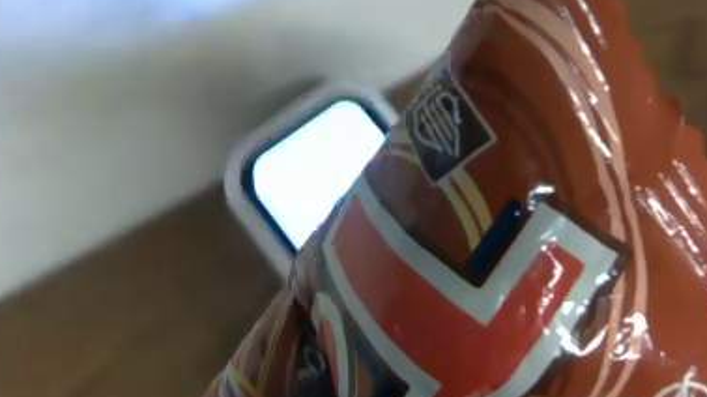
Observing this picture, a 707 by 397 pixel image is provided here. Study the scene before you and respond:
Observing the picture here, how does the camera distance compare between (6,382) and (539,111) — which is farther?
(6,382)

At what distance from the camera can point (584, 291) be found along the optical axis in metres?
0.07

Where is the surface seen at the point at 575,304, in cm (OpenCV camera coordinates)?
(2.7, 1.3, 7.3)

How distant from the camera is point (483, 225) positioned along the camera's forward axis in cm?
7.3

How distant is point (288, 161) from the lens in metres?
0.28

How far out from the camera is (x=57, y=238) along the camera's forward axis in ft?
1.15

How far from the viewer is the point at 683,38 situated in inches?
15.42

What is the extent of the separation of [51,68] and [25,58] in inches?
0.45

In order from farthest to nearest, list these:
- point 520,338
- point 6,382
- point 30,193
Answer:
point 6,382
point 30,193
point 520,338

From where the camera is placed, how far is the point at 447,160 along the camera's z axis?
0.253ft

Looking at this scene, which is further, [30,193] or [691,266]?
[30,193]

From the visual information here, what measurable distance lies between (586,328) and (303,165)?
21.6 centimetres

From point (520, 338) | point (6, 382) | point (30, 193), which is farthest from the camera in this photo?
point (6, 382)

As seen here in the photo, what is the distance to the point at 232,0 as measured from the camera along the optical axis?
285mm

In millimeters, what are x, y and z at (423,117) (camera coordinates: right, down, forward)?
(10, -11, 82)

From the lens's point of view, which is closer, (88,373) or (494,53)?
(494,53)

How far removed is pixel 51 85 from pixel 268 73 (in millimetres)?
110

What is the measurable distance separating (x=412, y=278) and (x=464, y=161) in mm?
16

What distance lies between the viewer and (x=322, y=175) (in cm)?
28.1

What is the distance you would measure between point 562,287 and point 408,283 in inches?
0.72

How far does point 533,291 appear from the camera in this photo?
0.07m

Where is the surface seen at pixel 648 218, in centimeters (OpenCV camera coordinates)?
(3.7, 0.2, 7.6)

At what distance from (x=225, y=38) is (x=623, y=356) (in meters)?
0.26
